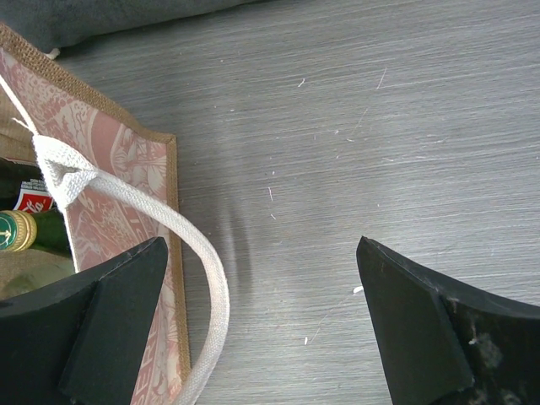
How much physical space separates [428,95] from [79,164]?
36.4 centimetres

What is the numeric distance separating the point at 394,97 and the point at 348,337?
276 millimetres

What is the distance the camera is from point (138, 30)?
41.6 cm

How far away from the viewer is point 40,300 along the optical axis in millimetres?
78

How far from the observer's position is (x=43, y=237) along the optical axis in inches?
9.35

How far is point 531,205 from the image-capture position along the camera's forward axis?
0.355 metres

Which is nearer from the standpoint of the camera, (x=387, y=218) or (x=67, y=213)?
(x=67, y=213)

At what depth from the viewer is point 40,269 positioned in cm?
30.4

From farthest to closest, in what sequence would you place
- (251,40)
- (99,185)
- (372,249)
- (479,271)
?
(251,40) → (479,271) → (99,185) → (372,249)

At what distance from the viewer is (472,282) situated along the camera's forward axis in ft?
1.169

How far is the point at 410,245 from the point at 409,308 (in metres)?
0.294

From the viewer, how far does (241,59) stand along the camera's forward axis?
39.9cm

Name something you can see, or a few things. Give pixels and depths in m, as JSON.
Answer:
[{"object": "bag", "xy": [118, 168], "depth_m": 0.307}]

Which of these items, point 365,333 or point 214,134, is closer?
point 365,333

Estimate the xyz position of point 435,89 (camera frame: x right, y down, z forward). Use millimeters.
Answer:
(193, -133, 373)

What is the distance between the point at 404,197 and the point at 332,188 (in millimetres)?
80

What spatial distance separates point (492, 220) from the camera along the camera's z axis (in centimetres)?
35.8

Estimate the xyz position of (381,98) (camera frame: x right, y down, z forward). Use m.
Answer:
(0.134, -0.124, 0.379)
